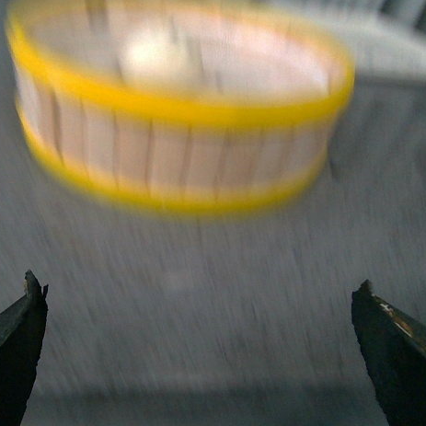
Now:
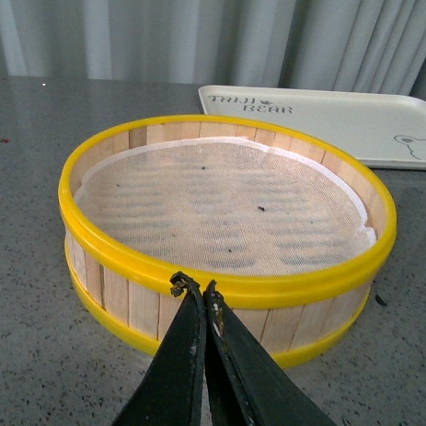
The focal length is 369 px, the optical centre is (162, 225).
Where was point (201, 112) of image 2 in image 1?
out of view
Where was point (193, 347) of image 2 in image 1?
on the gripper
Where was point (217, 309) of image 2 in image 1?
on the gripper
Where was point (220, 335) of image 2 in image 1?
on the gripper
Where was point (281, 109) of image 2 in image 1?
out of view
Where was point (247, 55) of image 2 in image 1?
out of view
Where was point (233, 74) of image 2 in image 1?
out of view
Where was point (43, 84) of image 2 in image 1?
out of view
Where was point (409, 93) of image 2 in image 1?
out of view
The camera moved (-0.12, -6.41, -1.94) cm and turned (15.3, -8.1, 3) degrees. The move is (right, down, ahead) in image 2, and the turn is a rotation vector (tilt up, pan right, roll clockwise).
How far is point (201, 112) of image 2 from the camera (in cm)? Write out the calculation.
Same point in image 1: out of view, so can't triangulate
Depth ≈ 56.1 cm
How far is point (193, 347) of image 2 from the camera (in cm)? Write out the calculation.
Same point in image 1: it moves with the camera, so can't triangulate
Depth ≈ 7.5 cm
